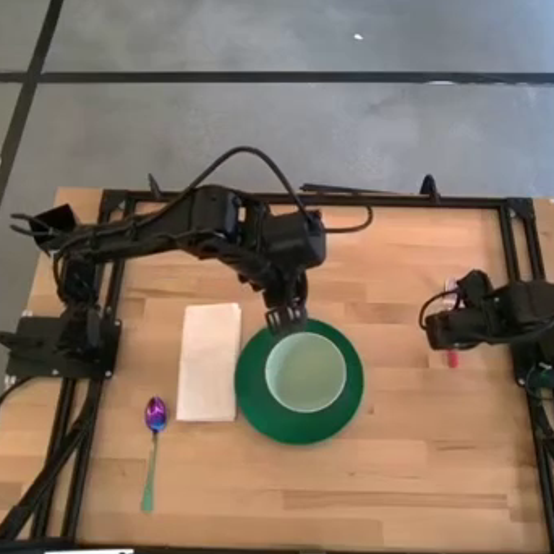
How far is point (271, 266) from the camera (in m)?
0.670
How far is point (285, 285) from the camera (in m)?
0.720
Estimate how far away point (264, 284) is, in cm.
70.3
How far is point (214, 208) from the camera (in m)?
0.567
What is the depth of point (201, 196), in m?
0.572
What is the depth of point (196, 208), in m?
0.567
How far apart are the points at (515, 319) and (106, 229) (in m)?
0.565
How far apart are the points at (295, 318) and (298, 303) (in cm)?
2.1
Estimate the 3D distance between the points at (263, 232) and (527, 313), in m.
0.400
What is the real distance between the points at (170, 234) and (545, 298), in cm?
51.9
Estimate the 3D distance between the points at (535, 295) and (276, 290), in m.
0.369
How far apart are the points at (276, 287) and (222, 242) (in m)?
0.167
